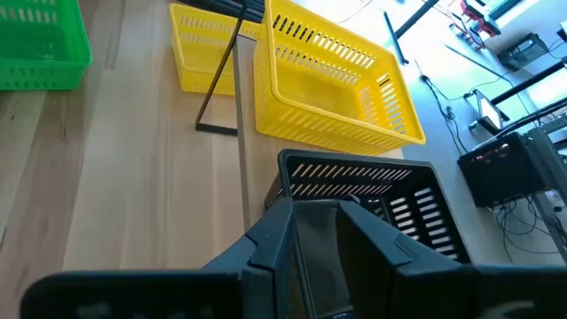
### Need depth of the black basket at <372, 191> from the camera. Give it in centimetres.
25.7 centimetres

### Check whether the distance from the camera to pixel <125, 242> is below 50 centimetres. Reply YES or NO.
YES

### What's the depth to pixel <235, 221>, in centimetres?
35.2 centimetres

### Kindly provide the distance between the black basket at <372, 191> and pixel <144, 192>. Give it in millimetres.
237 millimetres

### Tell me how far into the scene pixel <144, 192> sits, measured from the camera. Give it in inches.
12.3 inches

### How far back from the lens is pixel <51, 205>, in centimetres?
26.4 centimetres

